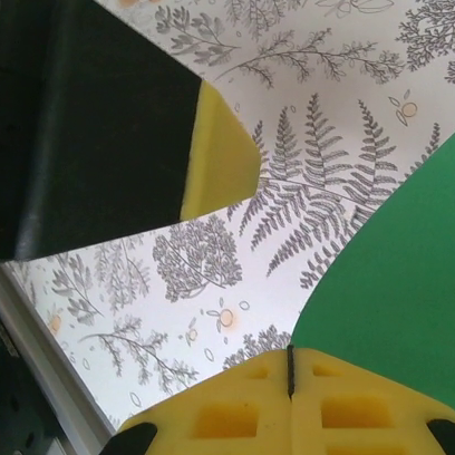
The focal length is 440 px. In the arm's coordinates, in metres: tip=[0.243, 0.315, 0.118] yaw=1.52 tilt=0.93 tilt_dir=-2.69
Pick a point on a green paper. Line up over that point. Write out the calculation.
Green paper: at (419, 316)
Where the gripper would land: (429, 361)
Error right in the image ≈ 0.009 m, after correcting for the viewing angle (in raw pixels, the point is left of the landing spot)
Error up in the image ≈ 0.015 m
Image right, in the arm's axes = (cos(yaw), sin(yaw)) = (cos(1.52), sin(1.52)) = (0.051, 0.999)
Image up, in the arm's axes = (-sin(yaw), cos(yaw)) = (-0.999, 0.051)
Move = error right * image right + error up * image up = 0.009 * (0.051, 0.999) + 0.015 * (-0.999, 0.051) = (-0.015, 0.010) m
New position = tip + move = (0.243, 0.315) + (-0.015, 0.010) = (0.228, 0.325) m
Distance to move = sqrt((-0.015)^2 + 0.010^2) = 0.018 m
Already lined up (within 0.02 m)? 0.018 < 0.02, so yes
